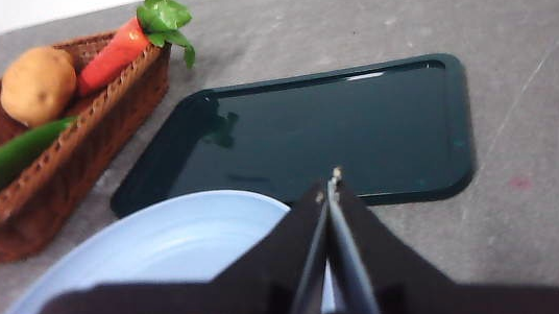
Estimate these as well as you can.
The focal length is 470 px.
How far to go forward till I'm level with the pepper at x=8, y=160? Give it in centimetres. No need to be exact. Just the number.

23

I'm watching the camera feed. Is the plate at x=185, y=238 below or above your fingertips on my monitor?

Below.

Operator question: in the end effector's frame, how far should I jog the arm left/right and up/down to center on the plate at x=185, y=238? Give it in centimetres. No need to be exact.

left by 9, then down by 13

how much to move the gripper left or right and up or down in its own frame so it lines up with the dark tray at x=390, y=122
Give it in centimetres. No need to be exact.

right by 5, then down by 7

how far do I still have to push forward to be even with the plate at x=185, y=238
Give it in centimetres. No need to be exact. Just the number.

14

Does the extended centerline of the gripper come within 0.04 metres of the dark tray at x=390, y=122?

No.

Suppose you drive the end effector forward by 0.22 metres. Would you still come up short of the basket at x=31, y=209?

No.

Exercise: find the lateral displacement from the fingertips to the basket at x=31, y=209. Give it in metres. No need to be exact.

left by 0.19

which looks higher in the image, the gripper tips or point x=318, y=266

The gripper tips.

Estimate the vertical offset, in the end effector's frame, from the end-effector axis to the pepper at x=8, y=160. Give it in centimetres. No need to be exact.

down by 11

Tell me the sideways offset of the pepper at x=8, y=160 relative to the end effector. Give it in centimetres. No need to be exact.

left by 26

